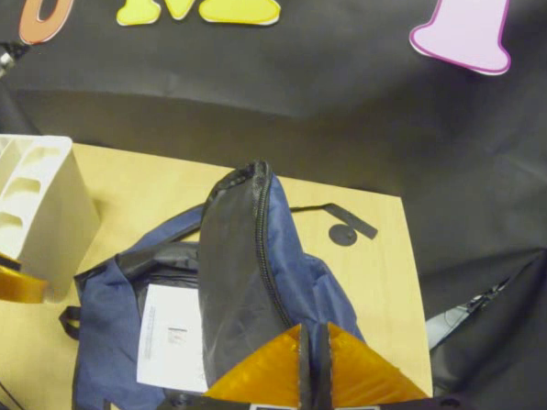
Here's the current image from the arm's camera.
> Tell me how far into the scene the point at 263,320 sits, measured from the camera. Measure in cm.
The point at 263,320 sits about 15 centimeters away.
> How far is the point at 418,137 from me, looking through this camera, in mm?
499 millimeters from the camera.
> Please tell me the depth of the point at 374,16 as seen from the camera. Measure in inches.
It's 14 inches away.
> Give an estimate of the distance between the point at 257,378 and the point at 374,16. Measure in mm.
About 509 millimeters apart.
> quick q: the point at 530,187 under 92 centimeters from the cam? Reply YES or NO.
YES
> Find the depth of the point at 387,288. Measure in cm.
About 48 centimeters from the camera.
